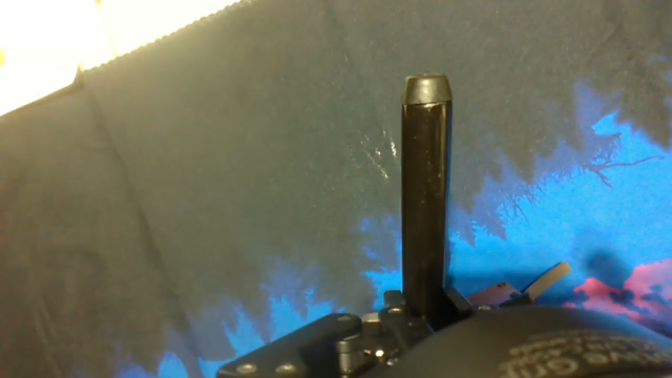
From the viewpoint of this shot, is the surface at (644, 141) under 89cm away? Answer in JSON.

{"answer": true}

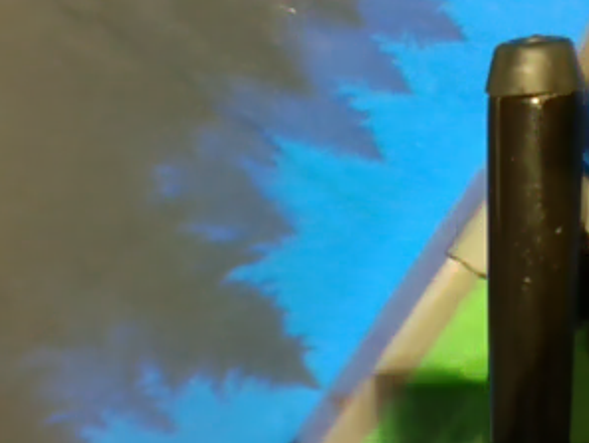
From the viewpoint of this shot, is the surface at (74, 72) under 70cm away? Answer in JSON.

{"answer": true}

